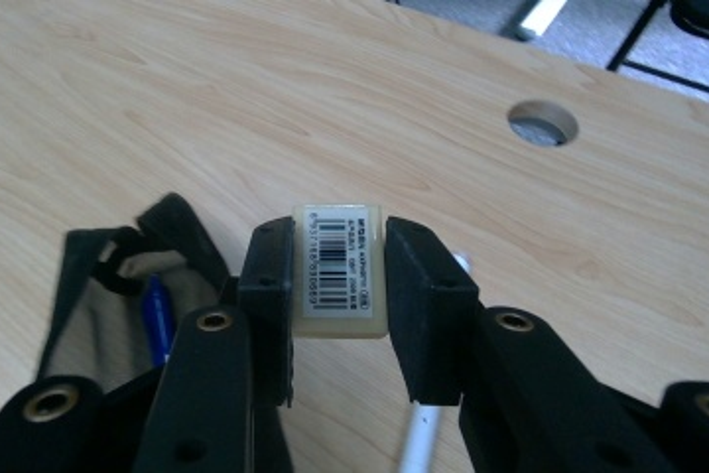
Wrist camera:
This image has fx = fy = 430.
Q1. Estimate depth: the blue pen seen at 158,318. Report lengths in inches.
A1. 9.5 in.

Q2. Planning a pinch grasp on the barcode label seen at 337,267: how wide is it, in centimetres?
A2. 1.6 cm.

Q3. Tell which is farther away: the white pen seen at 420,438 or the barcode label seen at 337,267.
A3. The white pen.

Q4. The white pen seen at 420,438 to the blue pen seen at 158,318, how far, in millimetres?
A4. 149 mm.

